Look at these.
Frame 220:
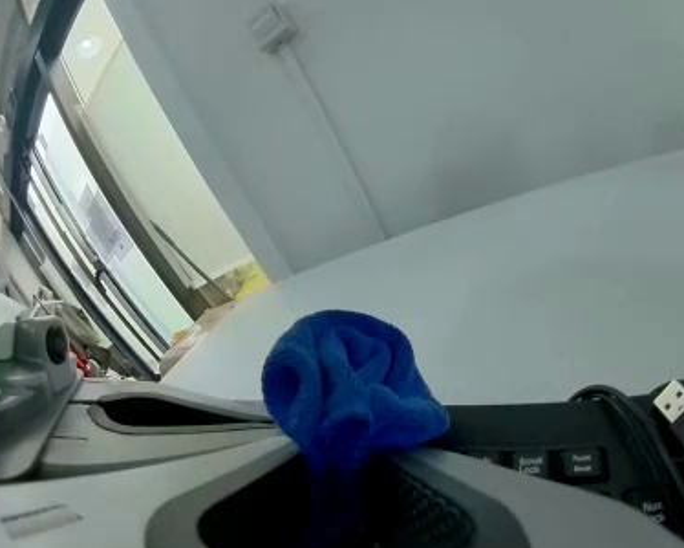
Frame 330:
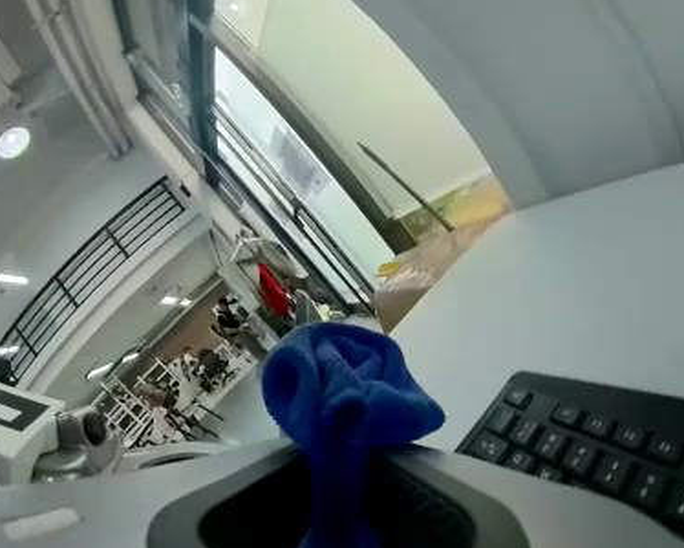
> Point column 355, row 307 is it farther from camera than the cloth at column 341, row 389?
Yes.
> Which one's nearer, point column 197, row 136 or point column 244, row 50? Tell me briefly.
Point column 244, row 50 is closer.
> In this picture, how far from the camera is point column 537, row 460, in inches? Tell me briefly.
About 4.3 inches.
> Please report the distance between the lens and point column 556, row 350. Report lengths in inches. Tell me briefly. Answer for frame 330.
Around 7.2 inches.
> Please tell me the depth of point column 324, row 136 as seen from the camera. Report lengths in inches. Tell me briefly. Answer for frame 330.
Maybe 57.5 inches.
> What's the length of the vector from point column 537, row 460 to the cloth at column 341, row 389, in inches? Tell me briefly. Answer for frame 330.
~4.7 inches
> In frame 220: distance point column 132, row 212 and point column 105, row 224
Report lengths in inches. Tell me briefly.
Approximately 15.9 inches.
